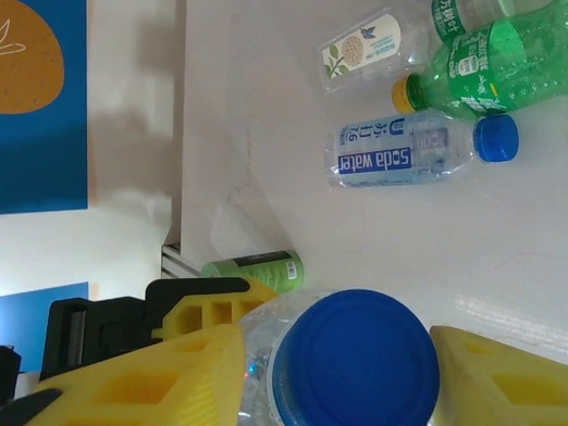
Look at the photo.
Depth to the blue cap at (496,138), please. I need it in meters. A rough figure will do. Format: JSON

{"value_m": 0.28}

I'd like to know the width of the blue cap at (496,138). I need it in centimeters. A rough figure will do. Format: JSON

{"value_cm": 3}

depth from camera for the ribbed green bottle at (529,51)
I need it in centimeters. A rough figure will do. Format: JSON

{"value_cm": 25}

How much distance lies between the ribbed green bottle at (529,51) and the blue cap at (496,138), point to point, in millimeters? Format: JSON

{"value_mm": 58}

